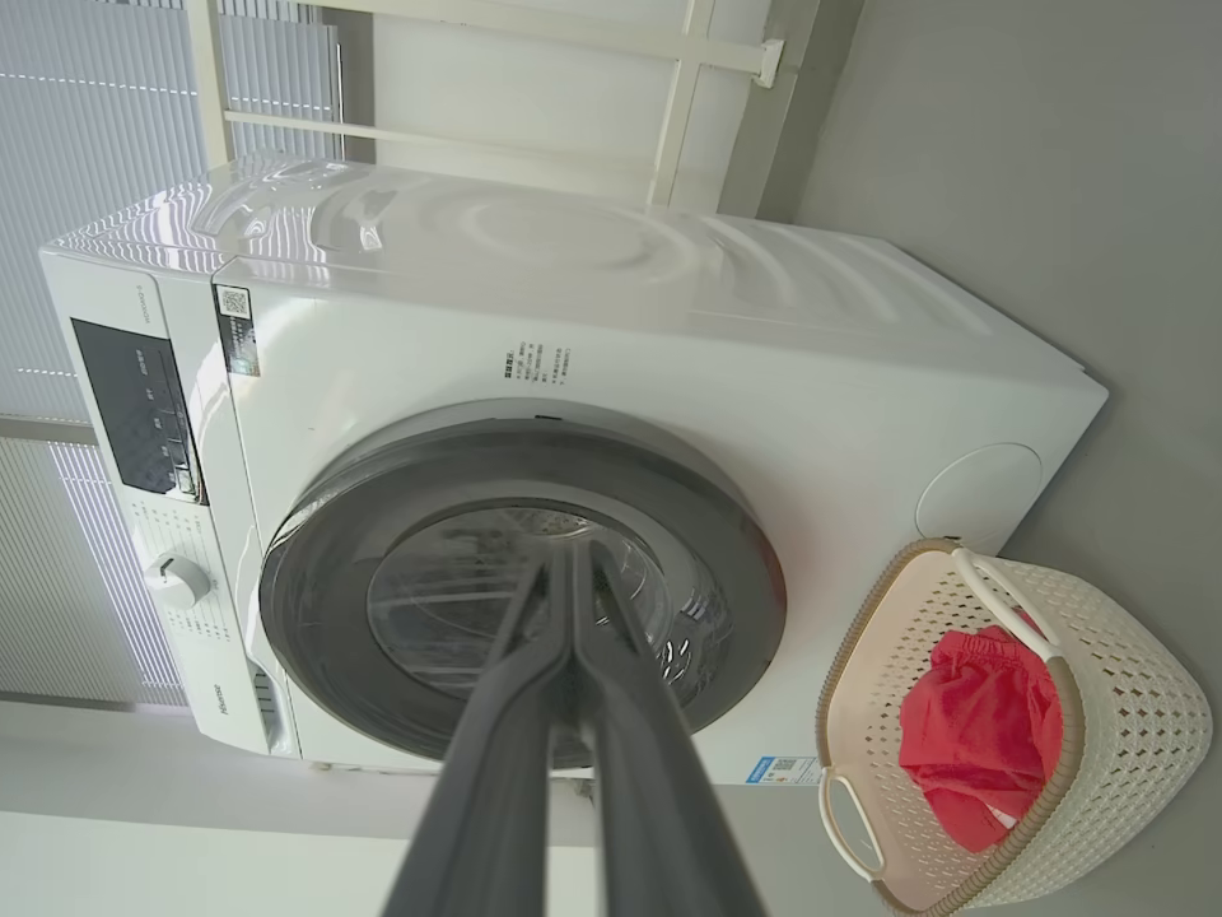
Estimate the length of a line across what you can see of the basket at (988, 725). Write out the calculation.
Physical size ≈ 31.5 cm
Opposite edges: (853, 868), (1109, 599)
Apparent size = √((1109 − 853)² + (868 − 599)²) = 371 px
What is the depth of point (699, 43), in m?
1.122
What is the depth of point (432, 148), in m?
1.300
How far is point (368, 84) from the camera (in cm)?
123.7
